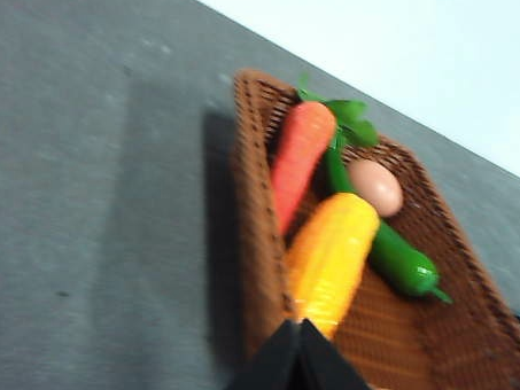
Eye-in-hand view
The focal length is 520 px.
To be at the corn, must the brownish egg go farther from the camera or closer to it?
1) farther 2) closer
2)
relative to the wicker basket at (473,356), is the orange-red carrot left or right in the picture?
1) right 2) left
2)
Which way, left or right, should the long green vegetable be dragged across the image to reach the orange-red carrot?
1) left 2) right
1)
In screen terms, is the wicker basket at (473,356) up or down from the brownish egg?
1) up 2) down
2)
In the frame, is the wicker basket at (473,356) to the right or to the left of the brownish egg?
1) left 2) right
2)
